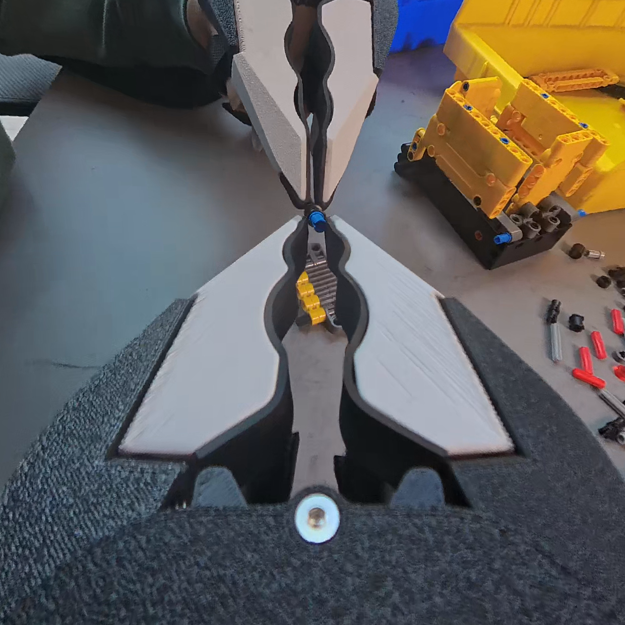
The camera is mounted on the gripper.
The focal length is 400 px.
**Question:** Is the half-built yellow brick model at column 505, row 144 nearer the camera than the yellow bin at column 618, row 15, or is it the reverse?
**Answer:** half-built yellow brick model

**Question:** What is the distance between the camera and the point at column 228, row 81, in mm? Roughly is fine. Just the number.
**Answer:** 180

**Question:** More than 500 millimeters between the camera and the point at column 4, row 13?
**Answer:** no

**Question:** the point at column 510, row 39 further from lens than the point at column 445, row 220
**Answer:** yes

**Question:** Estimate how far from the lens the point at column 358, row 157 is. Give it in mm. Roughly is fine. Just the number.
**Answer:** 288

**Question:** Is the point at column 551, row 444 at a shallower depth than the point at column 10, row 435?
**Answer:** yes

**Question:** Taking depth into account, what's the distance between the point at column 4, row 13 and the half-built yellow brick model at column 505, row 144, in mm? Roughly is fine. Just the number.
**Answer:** 353

